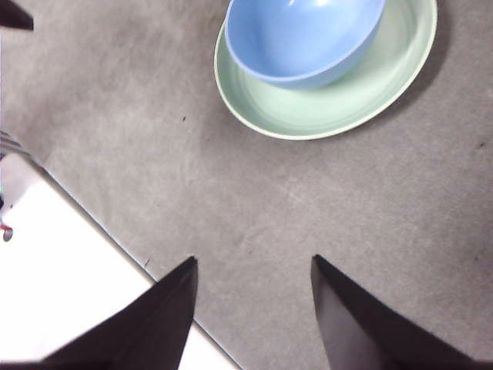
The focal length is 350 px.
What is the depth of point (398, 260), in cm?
26.3
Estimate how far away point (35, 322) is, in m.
0.39
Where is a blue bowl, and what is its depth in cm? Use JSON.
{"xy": [295, 44], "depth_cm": 33.5}
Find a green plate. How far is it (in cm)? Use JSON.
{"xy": [291, 115], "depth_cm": 32.6}
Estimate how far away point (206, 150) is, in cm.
35.9
